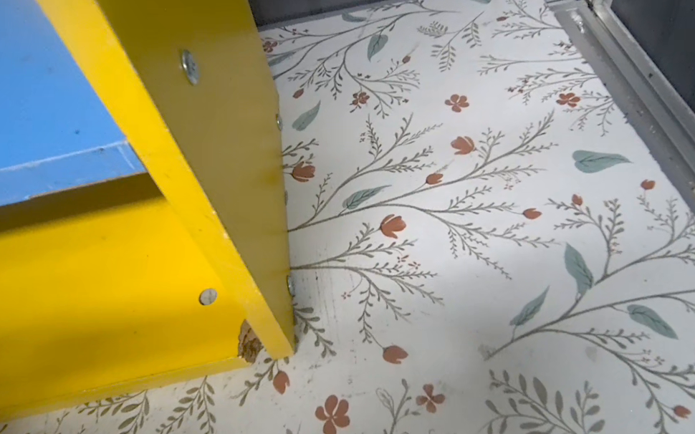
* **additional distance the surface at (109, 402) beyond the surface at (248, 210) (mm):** 44
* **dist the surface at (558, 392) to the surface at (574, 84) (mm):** 204
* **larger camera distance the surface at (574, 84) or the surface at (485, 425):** surface at (574, 84)
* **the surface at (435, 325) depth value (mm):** 244
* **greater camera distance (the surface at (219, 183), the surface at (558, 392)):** surface at (558, 392)
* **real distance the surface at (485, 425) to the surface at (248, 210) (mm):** 138
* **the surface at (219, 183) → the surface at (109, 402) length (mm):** 148
